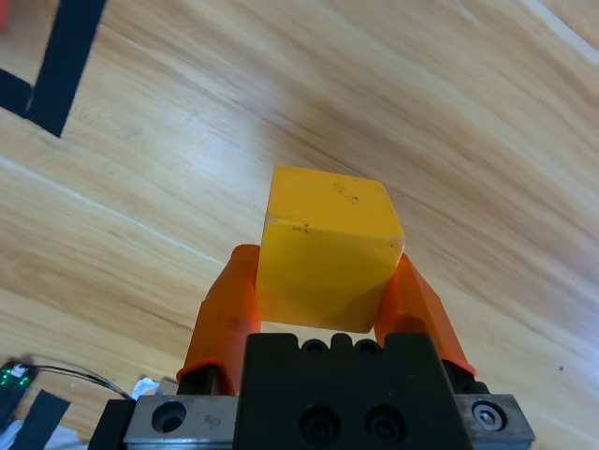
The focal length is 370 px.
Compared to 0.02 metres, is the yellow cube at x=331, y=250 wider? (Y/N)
Y
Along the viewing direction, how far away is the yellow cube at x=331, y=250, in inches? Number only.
4.3
